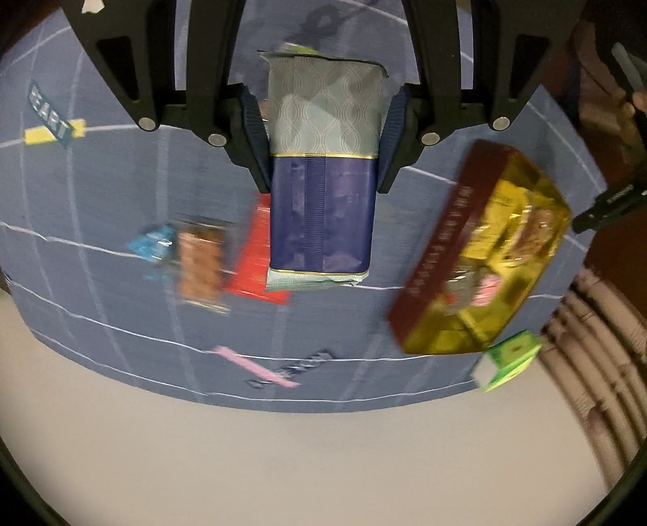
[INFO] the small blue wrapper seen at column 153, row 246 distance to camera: 18 centimetres
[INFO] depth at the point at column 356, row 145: 10 centimetres
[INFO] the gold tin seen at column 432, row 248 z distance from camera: 23 centimetres
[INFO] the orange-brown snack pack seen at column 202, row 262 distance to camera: 19 centimetres
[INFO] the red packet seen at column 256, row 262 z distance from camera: 20 centimetres
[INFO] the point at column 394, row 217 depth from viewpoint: 22 centimetres
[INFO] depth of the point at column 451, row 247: 21 centimetres
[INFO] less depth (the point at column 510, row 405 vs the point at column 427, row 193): the point at column 427, row 193
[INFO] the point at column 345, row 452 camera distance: 33 centimetres
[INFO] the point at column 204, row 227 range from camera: 19 centimetres
